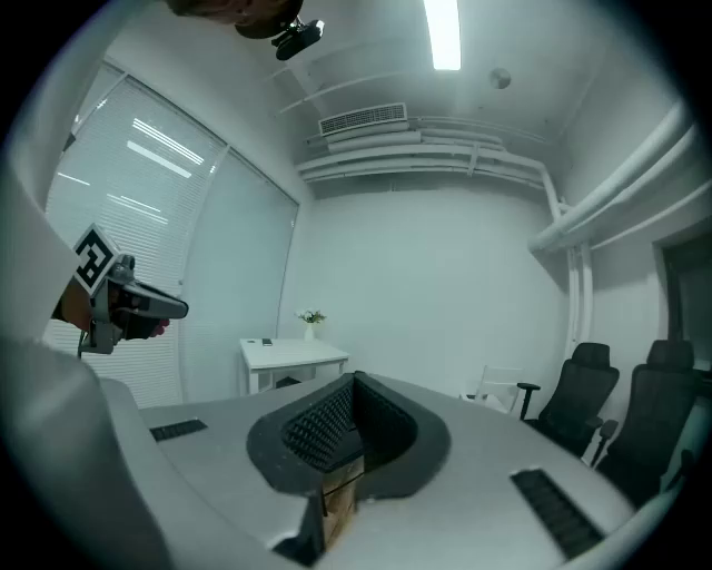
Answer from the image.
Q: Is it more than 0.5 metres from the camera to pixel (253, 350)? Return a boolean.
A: True
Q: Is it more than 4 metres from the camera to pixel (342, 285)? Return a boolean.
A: False
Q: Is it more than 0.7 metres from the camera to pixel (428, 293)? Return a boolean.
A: True
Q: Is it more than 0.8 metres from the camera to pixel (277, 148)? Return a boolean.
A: True
